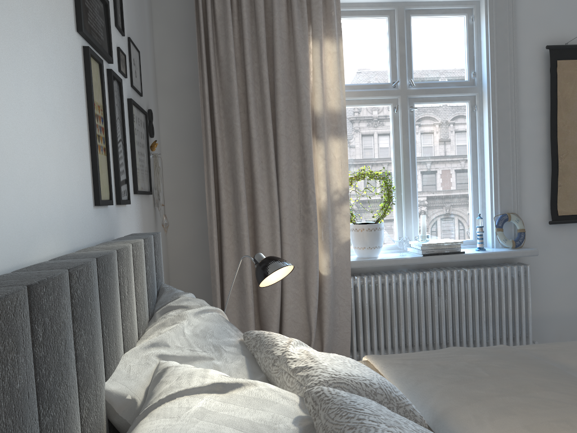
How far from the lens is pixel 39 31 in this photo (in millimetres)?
1226

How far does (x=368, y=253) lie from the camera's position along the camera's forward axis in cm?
307

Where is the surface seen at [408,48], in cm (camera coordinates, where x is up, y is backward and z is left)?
(114, -322, -77)

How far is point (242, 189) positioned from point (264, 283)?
89 centimetres

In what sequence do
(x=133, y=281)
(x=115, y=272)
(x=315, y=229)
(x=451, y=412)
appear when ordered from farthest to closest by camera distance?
(x=315, y=229) > (x=133, y=281) > (x=451, y=412) > (x=115, y=272)

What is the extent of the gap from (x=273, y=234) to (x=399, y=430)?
6.56 ft

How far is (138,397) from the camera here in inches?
43.7

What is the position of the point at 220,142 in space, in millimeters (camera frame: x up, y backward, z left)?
(462, -2793, 383)

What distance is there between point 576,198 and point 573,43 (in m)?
0.99

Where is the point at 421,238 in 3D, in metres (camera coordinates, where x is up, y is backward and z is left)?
(-0.08, -3.11, -0.83)

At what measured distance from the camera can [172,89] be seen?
9.85 ft

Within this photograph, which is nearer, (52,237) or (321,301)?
(52,237)

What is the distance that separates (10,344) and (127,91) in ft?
5.74

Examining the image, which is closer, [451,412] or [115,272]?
[115,272]

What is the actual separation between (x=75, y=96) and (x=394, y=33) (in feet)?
7.65

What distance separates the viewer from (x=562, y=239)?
3279mm

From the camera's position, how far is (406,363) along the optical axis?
1.68m

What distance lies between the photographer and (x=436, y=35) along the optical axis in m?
3.26

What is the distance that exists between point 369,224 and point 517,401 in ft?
6.06

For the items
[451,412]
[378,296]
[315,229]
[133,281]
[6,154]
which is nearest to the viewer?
[6,154]

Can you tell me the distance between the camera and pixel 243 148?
9.42 ft

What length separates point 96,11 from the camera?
5.61 ft
